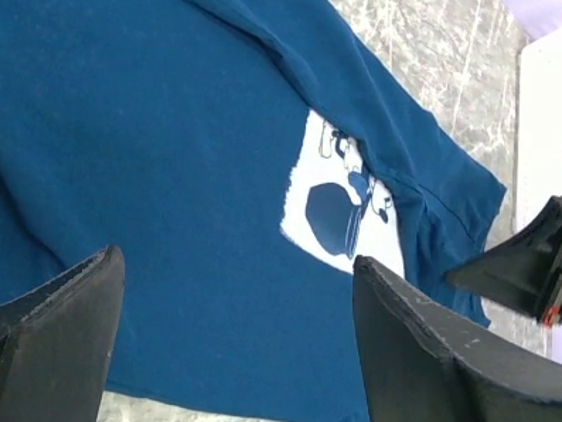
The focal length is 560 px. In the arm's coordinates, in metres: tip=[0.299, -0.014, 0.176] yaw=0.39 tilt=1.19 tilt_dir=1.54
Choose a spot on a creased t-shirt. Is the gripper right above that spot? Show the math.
Creased t-shirt: pixel (157, 95)
Where the gripper would land: (2, 264)
Offset right in the picture: about 0.083 m
Offset up in the picture: about 0.103 m
Picture right, in the arm's axes = (cos(yaw), sin(yaw)) = (cos(0.39), sin(0.39)) = (0.925, 0.380)
Picture up, in the arm's axes = (-sin(yaw), cos(yaw)) = (-0.380, 0.925)
Move = offset right * picture right + offset up * picture up = 0.083 * (0.925, 0.380) + 0.103 * (-0.380, 0.925) = (0.038, 0.127) m
Target = tip + move = (0.299, -0.014) + (0.038, 0.127) = (0.337, 0.113) m
Length of the move = sqrt(0.038^2 + 0.127^2) = 0.133 m
Lined up (within 0.02 m)? 0.133 >= 0.02, so no
